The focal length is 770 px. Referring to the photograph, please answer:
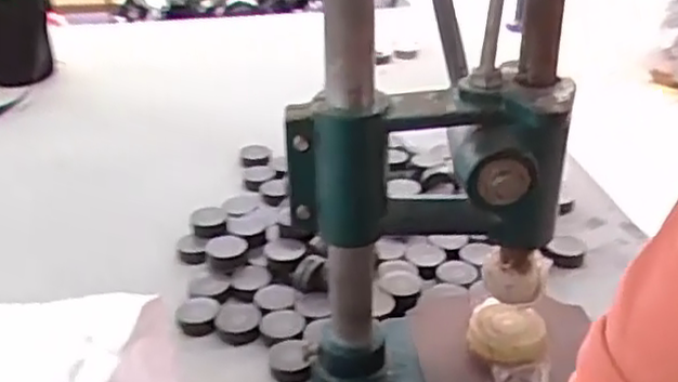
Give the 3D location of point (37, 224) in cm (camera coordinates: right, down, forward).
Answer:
(-28.4, 3.2, 71.9)

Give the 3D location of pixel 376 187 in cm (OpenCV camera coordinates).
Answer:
(2.2, -0.2, 46.0)

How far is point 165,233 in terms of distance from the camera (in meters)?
0.700

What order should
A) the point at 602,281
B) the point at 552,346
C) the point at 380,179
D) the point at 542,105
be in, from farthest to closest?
the point at 602,281 > the point at 552,346 > the point at 380,179 > the point at 542,105

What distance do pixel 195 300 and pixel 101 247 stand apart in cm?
13.0

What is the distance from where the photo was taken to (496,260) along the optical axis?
19.37 inches

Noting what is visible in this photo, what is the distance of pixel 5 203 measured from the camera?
74.3 centimetres

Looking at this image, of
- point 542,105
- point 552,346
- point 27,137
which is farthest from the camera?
point 27,137

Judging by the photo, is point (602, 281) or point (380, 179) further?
point (602, 281)

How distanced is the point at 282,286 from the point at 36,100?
50.3 cm

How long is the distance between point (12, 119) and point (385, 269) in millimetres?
518

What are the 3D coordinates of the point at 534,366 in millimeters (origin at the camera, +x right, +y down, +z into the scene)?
(126, 113, 498)

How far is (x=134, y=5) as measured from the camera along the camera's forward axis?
1.718 metres

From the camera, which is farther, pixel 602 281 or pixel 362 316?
pixel 602 281

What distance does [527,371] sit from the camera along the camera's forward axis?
496mm

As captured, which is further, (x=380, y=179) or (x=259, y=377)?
(x=259, y=377)

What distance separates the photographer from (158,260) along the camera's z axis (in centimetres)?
68.5

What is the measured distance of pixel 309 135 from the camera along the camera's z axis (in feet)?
1.385

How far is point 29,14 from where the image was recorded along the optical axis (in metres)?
0.987

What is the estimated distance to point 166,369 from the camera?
0.507 metres

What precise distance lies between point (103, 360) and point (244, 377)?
14.0 centimetres

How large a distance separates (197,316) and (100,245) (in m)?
0.142

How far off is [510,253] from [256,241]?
0.259 meters
